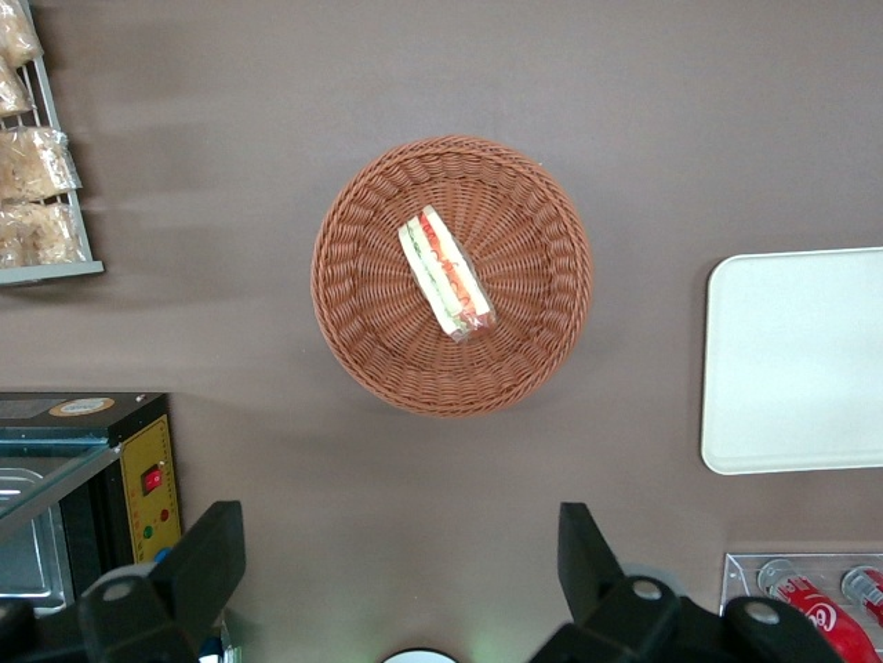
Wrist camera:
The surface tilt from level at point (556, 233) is 63 deg.
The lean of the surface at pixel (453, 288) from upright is 53 deg.
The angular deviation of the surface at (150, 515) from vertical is 1 deg.
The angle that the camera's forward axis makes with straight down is 11 deg.
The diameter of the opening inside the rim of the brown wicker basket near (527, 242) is 275 mm.
